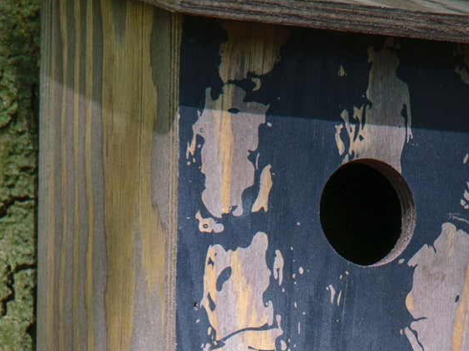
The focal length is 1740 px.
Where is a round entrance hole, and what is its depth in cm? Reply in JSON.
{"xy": [368, 212], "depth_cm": 56.5}
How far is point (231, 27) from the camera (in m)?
0.514
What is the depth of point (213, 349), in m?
0.510
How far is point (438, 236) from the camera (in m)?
0.537
